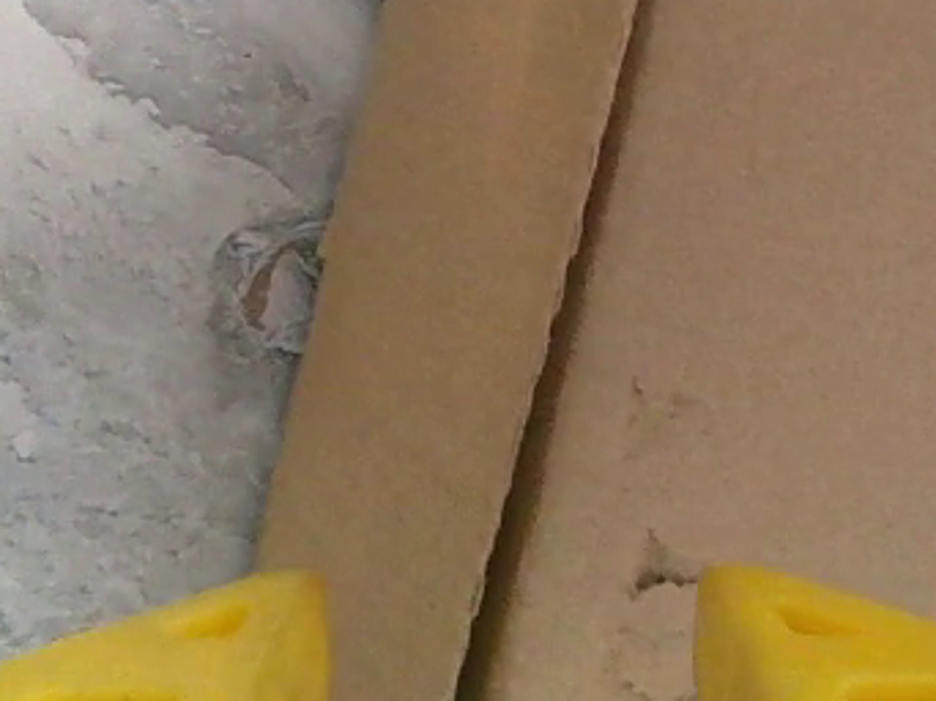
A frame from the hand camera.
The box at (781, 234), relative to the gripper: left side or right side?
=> Right, I think.
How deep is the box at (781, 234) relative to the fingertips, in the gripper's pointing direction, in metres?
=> Roughly 0.043 m ahead of the tips.
